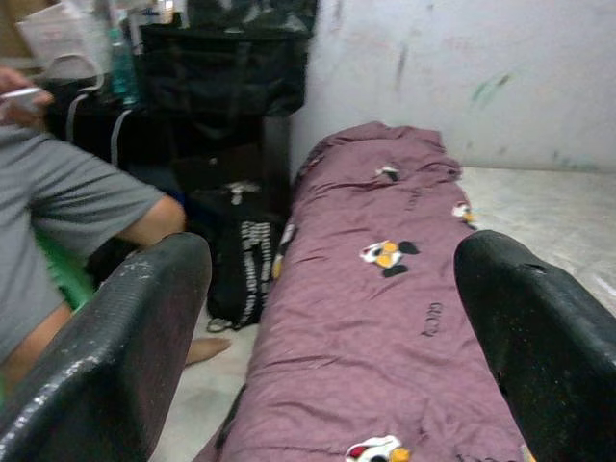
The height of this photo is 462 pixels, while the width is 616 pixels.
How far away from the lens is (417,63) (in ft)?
4.259

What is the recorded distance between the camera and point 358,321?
65.5 centimetres

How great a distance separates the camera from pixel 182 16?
130.2 cm

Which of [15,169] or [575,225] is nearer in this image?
[15,169]

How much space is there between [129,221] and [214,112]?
36.8 cm

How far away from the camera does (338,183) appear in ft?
3.688

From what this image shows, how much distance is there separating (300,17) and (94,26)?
2.039 ft

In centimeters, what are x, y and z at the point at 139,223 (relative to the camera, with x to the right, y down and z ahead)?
(-38.5, -1.6, 87.4)

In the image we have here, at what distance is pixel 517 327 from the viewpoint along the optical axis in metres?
0.074

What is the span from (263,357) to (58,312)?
0.330 metres

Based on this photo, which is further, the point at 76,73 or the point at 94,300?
the point at 76,73

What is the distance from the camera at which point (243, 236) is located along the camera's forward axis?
1210mm

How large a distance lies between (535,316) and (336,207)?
0.958 m

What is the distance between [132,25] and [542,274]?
1390 millimetres

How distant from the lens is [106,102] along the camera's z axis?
1138 millimetres

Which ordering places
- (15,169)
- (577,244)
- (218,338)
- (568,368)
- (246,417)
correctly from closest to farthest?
(568,368) → (246,417) → (15,169) → (577,244) → (218,338)

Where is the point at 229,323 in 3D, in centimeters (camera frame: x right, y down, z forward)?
(-25.5, 28.8, 121.9)

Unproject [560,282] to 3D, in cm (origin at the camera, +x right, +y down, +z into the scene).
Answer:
(4.4, 0.9, 6.9)

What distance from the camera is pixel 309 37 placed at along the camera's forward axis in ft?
4.216

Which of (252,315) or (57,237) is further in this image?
(252,315)

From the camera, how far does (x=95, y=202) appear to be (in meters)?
0.827

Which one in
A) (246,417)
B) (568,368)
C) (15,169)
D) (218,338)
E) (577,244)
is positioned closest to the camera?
(568,368)

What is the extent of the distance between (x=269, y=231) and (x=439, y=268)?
567 mm
